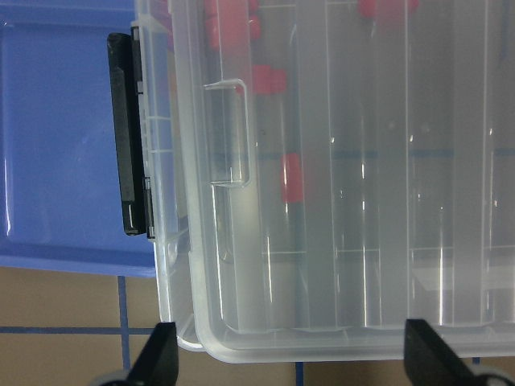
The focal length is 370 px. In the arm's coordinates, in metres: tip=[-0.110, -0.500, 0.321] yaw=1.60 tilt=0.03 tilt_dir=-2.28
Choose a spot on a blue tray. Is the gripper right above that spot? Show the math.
Blue tray: at (59, 203)
Going straight down, the gripper lands at: (277, 216)
Offset right in the image ≈ -0.283 m
Offset up in the image ≈ 0.021 m
Image right, in the arm's axes = (cos(yaw), sin(yaw)) = (cos(1.60), sin(1.60)) = (-0.029, 1.000)
Image up, in the arm's axes = (-sin(yaw), cos(yaw)) = (-1.000, -0.029)
Move = offset right × image right + offset up × image up = -0.283 × (-0.029, 1.000) + 0.021 × (-1.000, -0.029) = (-0.013, -0.284) m
New position = tip + move = (-0.110, -0.500) + (-0.013, -0.284) = (-0.123, -0.784) m
Distance to move = √((-0.013)² + (-0.284)²) = 0.284 m
Lined up (within 0.02 m)? 0.284 ≥ 0.02, so no
